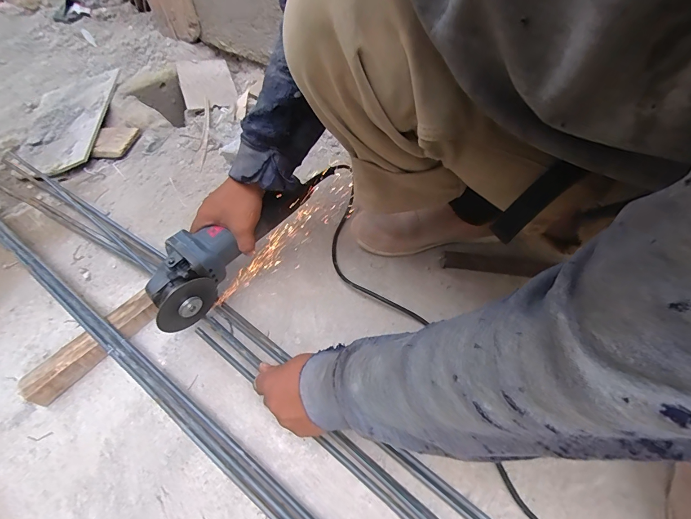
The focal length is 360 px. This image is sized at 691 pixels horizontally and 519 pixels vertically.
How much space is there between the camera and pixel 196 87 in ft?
3.016

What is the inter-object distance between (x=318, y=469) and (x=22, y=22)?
1888 mm

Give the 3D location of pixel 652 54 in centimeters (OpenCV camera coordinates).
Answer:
(14.1, -9.4, 16.4)

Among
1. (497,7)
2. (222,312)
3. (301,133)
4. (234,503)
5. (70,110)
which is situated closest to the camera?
(497,7)

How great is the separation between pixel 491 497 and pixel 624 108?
1.232 ft

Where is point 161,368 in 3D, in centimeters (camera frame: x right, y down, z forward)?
(-24.4, 14.4, 47.3)

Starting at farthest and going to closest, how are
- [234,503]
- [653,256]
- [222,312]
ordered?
1. [222,312]
2. [234,503]
3. [653,256]

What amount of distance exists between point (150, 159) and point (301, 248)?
1.425ft

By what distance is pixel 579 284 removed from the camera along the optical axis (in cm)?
17.8

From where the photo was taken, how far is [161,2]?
0.971 metres

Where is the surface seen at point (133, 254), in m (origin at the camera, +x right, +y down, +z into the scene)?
(-0.331, -0.007, 0.557)

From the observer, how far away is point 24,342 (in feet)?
1.624

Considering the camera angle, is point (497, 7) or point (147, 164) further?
point (147, 164)

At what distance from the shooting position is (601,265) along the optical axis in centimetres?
16.7

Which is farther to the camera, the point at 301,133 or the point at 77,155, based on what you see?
the point at 77,155

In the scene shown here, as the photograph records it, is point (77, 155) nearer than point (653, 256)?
No

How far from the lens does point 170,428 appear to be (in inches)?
16.63

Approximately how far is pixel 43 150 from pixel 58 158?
0.057 metres

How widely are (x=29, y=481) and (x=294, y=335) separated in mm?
324

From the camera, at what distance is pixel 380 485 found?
377mm

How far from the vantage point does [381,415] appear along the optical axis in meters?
0.284

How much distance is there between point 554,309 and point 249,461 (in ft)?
1.118

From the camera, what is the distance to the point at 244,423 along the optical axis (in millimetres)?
424
